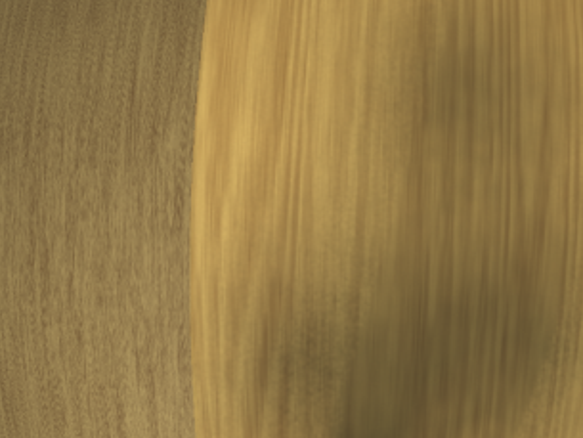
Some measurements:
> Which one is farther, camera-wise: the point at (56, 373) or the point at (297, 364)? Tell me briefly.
The point at (56, 373), by depth.
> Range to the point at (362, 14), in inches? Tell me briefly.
Estimated at 5.2 inches.
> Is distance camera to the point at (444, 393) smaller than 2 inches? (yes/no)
no
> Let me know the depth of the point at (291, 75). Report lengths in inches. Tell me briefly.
Approximately 5.3 inches.
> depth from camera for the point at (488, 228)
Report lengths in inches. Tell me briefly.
5.0 inches or so.
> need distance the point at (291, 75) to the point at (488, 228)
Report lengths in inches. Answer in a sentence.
It's about 2.6 inches.
